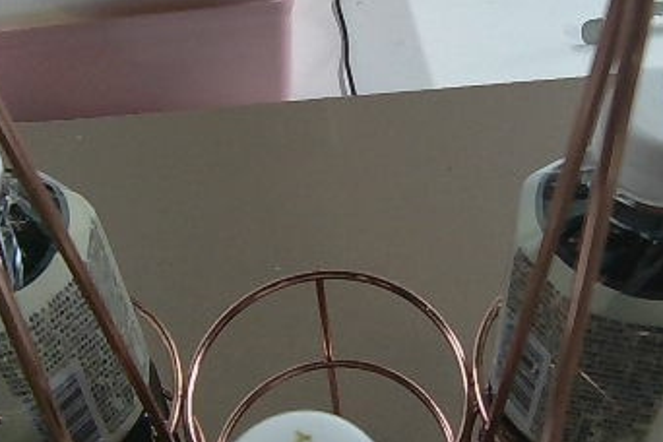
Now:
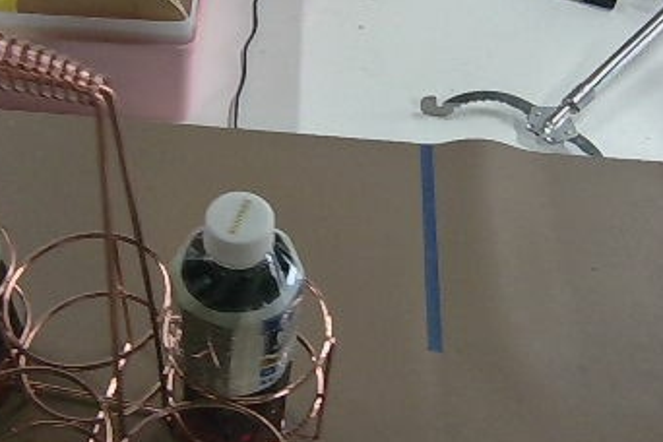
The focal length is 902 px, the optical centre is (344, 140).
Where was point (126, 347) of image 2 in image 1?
out of view
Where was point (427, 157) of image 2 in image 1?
hidden
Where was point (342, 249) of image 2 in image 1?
hidden
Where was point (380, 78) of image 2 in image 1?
[517, 9]
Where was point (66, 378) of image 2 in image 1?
out of view
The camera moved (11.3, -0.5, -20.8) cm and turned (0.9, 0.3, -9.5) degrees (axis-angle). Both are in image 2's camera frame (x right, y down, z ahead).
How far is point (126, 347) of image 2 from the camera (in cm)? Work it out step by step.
Match in image 1: out of view, so can't triangulate
Depth ≈ 57.5 cm
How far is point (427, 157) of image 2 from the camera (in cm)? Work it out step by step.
Match in image 1: hidden, so can't triangulate
Depth ≈ 72.6 cm
